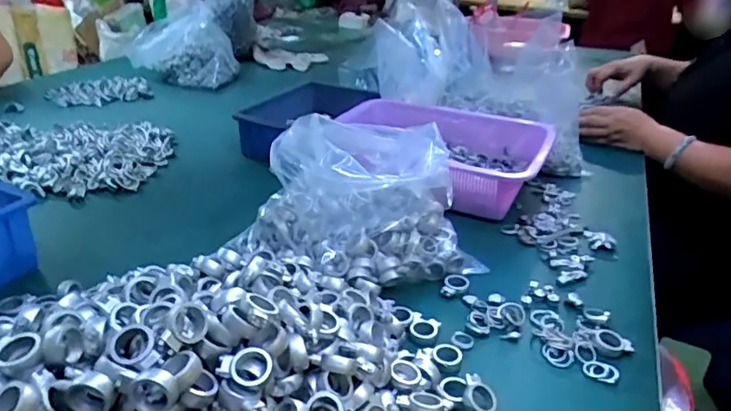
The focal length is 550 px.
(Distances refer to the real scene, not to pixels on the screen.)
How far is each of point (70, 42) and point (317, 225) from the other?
7.756 feet

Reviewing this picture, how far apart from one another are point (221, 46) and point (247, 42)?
0.761ft

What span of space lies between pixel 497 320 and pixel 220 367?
0.282 m

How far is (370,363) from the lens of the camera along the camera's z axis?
0.392m

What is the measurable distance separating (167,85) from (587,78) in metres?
0.835

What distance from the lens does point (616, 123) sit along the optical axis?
0.832 m

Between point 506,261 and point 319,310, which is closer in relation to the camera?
point 319,310

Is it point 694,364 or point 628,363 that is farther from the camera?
point 694,364

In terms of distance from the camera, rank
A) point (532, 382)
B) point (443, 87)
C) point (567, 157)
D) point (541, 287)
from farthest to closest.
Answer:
point (443, 87) → point (567, 157) → point (541, 287) → point (532, 382)

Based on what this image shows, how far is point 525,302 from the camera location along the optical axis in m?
0.548

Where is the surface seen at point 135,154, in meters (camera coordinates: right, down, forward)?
(-0.343, -0.076, 0.824)

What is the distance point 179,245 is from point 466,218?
36.9 cm

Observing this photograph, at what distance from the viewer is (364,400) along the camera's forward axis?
15.32 inches

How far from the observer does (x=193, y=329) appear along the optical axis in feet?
1.190

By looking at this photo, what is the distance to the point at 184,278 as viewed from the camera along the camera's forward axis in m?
0.424

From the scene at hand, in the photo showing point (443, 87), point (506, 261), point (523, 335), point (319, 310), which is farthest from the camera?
point (443, 87)

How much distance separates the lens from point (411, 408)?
1.290ft

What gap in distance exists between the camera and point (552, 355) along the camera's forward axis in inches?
19.18

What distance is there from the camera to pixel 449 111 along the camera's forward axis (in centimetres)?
83.0

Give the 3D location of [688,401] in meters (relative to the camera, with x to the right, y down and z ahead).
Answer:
(0.302, 0.184, 0.517)

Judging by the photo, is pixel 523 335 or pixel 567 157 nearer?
pixel 523 335

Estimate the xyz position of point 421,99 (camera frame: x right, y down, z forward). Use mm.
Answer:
(95, -180, 934)

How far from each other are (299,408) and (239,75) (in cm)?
99.9
